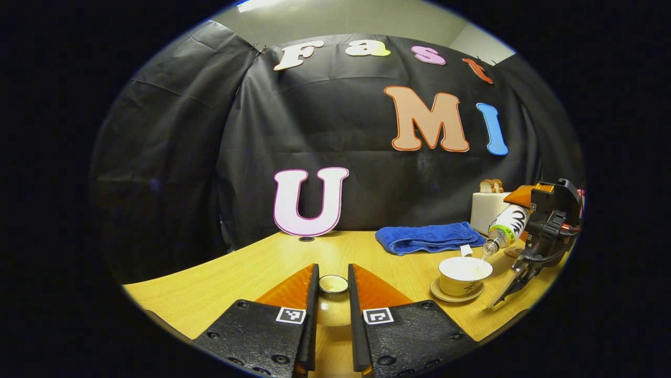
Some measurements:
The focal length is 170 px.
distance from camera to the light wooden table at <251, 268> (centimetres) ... 28
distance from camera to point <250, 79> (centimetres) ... 64
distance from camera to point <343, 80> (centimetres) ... 60
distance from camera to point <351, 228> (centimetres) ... 64
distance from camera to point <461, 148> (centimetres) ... 52
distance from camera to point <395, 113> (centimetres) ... 56
